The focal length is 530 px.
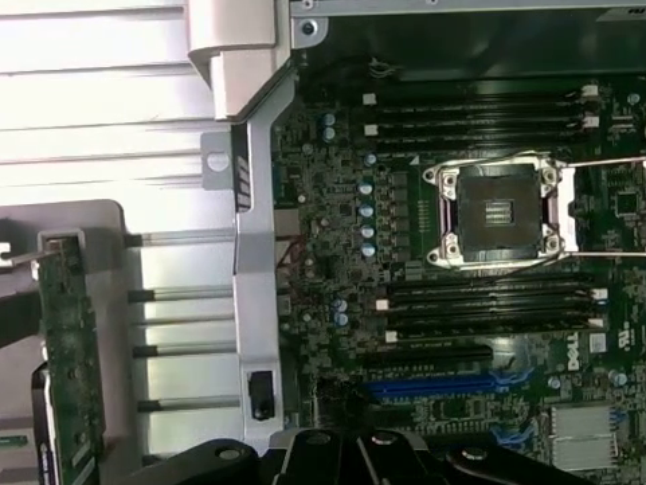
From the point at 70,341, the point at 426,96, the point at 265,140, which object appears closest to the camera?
the point at 265,140

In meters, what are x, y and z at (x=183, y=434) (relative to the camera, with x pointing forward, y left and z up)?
(0.382, 0.101, -0.139)

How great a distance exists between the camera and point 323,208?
360mm

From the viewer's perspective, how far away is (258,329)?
21.1cm

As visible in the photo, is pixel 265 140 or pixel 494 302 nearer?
pixel 265 140

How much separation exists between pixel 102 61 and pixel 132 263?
0.145 meters

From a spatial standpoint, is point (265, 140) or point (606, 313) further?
point (606, 313)

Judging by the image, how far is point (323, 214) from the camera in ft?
1.180

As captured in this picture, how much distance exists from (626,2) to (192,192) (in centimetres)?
27.7

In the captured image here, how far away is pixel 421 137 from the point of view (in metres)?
0.359

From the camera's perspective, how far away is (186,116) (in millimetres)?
373

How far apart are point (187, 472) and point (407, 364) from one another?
0.938 ft

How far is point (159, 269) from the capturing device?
37.7 centimetres

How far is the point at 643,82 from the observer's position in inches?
14.38

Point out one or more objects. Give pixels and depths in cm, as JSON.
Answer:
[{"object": "motherboard", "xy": [331, 178], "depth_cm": 35.9}, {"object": "open computer case", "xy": [257, 178], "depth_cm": 22.4}, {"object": "gray tray", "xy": [108, 225], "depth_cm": 36.9}, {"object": "gpu", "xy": [70, 364], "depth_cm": 31.5}]

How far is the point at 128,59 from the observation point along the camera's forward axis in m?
0.370

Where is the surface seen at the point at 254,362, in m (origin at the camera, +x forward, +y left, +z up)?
(0.212, 0.027, -0.048)

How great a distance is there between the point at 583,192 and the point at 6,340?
39.4cm
